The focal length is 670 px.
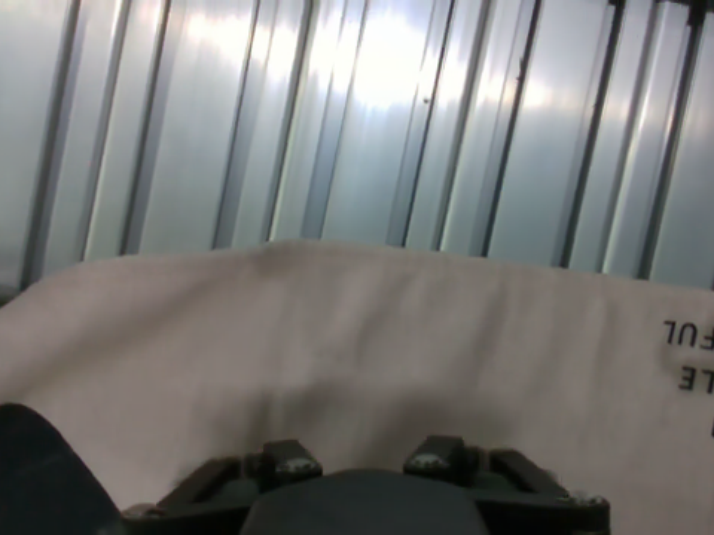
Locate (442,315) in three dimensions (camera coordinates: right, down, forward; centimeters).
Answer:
(4.0, 2.3, 31.4)

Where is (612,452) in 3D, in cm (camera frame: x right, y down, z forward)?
(12.2, 8.9, 32.2)

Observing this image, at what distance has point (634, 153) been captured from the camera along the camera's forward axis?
0.316 metres

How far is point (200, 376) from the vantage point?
311mm

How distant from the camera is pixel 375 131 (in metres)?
0.311

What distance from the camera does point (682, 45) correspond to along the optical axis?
313 mm

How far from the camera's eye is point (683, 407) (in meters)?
0.321

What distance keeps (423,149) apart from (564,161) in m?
0.067

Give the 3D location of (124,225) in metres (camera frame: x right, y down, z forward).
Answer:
(-0.106, -0.019, 0.310)

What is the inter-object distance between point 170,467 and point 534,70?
0.249 meters

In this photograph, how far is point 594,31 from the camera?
1.019 feet

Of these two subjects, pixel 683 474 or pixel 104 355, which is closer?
pixel 104 355

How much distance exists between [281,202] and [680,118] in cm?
19.3

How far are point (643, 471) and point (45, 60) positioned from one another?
33.7cm

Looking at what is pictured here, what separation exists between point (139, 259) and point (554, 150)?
193 millimetres

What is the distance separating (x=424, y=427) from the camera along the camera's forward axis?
31.7 centimetres

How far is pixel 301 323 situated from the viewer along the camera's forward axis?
1.021 ft

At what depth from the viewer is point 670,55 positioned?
0.313 meters

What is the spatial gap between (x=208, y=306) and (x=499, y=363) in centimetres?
13.7
